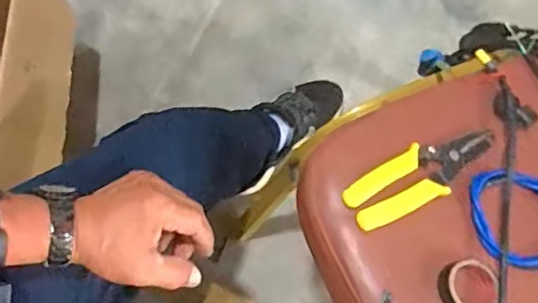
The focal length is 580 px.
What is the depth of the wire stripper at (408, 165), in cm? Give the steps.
Opposite edges: (355, 218), (490, 131)
True size ≈ 14.7 cm
Size in the image = √((490 - 355)² + (218 - 131)²) = 161 px
Distance = focal length · true size / size in the image = 580 · 14.7 / 161 = 53.0 cm
